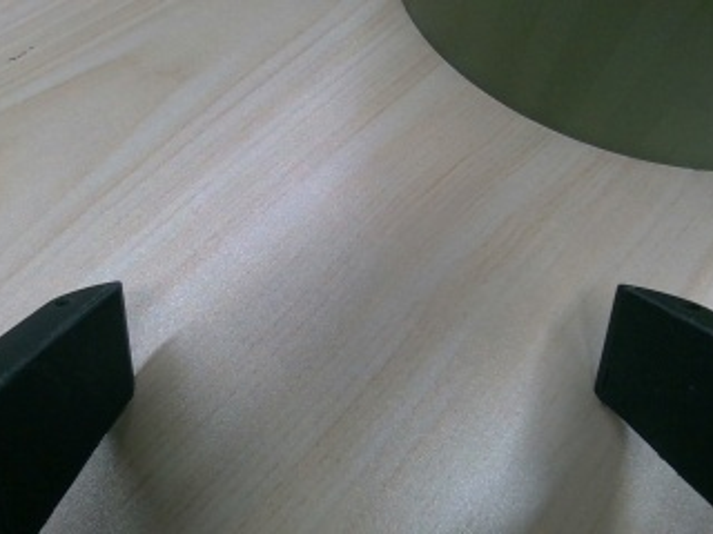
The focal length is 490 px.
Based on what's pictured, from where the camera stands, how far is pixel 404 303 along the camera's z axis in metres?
0.106

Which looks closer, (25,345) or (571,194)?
(25,345)

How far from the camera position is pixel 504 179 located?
4.85 inches

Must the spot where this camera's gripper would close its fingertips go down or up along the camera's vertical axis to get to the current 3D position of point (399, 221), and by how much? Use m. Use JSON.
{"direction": "up", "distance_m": 0.018}

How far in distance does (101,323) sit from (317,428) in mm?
44

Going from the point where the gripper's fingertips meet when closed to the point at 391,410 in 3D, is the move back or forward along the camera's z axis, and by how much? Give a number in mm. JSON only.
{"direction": "back", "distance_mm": 18}

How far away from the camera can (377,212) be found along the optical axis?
0.116 m

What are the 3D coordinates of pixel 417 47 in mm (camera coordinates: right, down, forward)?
(18, -64, 143)

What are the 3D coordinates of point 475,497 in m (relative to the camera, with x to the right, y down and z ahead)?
(0.022, 0.042, 0.090)

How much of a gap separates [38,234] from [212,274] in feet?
0.142

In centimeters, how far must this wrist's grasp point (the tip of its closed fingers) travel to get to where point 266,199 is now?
3.3

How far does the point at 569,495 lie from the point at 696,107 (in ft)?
0.286

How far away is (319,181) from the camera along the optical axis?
0.119m

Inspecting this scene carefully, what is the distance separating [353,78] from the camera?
136 mm

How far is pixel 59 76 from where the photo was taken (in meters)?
0.130

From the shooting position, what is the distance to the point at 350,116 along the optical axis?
0.425 feet

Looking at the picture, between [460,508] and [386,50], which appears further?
[386,50]

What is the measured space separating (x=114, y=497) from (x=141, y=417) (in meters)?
0.015

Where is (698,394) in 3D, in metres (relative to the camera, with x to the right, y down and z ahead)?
(0.048, 0.018, 0.072)

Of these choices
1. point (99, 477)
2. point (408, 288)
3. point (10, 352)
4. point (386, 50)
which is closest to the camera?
point (10, 352)

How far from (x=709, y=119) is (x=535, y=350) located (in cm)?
6.6

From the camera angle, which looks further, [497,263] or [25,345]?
[497,263]

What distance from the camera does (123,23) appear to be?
0.142 m

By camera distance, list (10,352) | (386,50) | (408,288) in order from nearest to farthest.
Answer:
(10,352) < (408,288) < (386,50)

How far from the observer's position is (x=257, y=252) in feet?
0.359

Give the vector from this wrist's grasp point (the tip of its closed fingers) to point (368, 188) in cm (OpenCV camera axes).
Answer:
(0.2, -2.7, 0.5)

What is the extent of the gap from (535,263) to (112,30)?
0.450 ft
